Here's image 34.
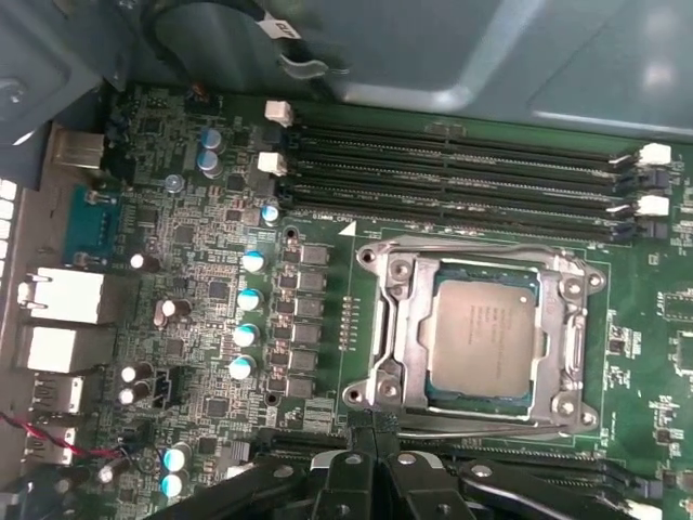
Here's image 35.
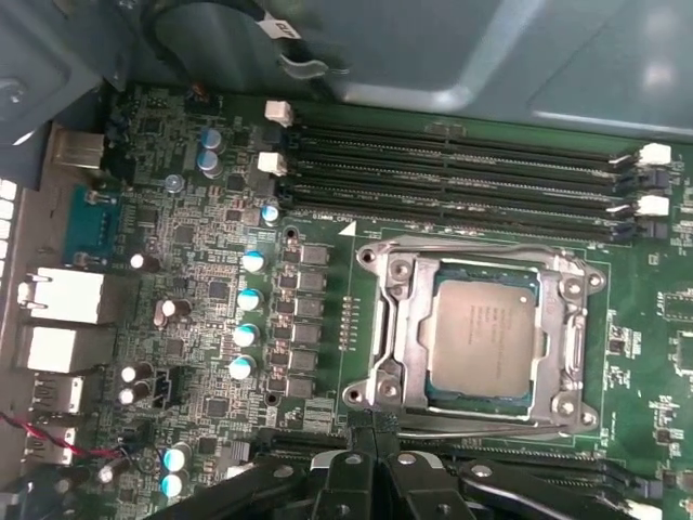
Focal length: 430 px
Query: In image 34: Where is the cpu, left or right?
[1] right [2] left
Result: [1]
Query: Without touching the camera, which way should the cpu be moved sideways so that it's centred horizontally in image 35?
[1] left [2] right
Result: [1]
